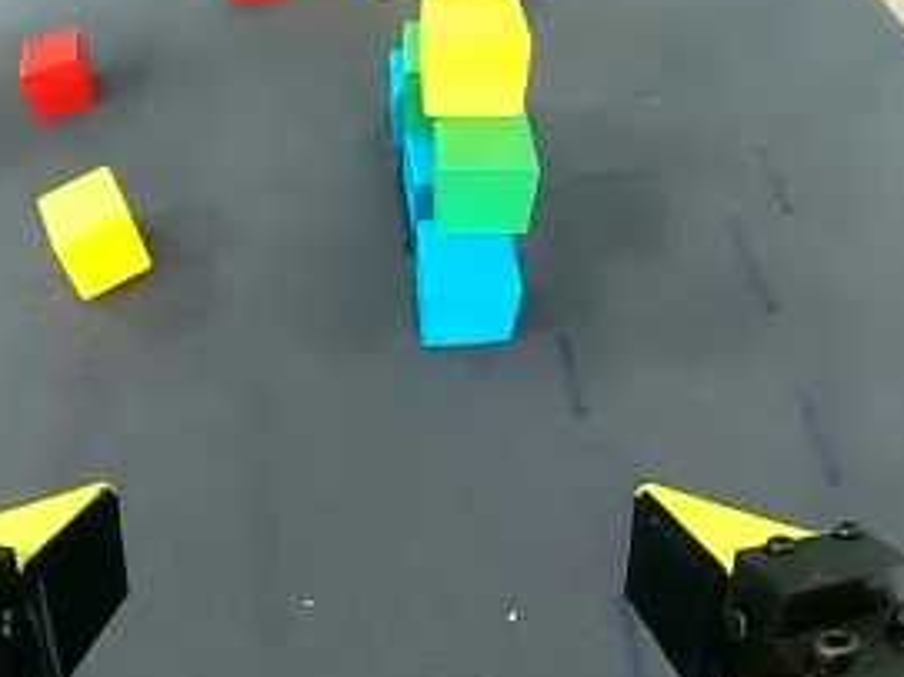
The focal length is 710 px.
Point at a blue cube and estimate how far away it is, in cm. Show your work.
Pixel: (465, 271)
Edge pixels: (468, 235), (468, 345)
Size in pixels = 345 − 235 = 110 px
True size ≈ 3.6 cm
Depth = focal length × true size / size in pixels = 710 × 3.6 / 110 = 23.2 cm
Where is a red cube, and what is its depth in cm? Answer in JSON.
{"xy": [58, 75], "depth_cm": 29.6}
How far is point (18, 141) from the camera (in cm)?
30.4
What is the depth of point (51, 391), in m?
0.221
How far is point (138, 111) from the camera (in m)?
0.313
